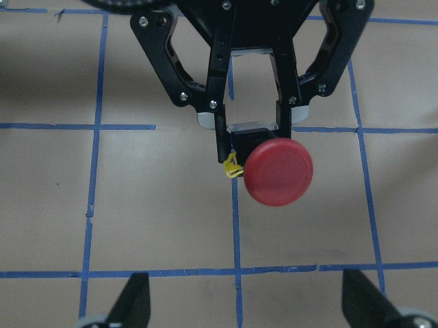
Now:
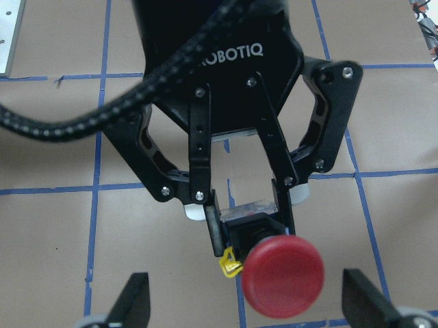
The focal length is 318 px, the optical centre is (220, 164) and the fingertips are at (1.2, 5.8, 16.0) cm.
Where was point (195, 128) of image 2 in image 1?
[218, 40]
